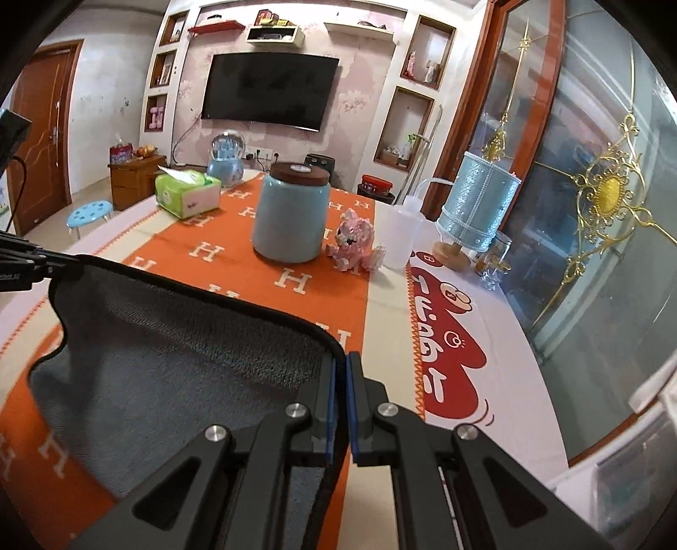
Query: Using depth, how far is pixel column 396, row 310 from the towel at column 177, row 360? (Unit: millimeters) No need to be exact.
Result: 293 millimetres
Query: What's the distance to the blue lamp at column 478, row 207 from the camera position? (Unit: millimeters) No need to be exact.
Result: 442 millimetres
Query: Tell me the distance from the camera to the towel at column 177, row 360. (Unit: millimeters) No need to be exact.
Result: 161 millimetres
